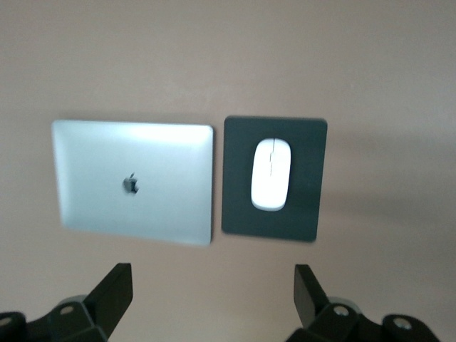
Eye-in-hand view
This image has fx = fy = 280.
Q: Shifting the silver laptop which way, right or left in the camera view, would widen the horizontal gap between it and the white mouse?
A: Left
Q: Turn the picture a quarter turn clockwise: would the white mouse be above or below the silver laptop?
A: Below
